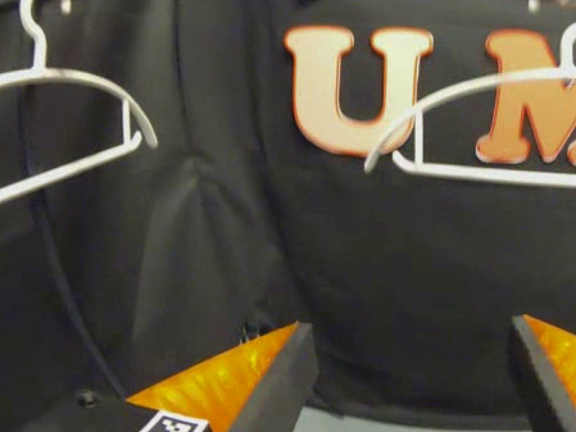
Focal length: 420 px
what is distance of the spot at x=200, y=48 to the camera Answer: The camera is 0.99 m from the spot at x=200, y=48.
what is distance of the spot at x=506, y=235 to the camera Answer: The camera is 0.90 m from the spot at x=506, y=235.
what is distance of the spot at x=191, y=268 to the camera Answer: The camera is 1.14 m from the spot at x=191, y=268.
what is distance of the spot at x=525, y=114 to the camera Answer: The camera is 0.76 m from the spot at x=525, y=114.
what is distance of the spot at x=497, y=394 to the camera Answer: The camera is 1.14 m from the spot at x=497, y=394.
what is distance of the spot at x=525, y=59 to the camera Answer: The camera is 0.71 m from the spot at x=525, y=59.
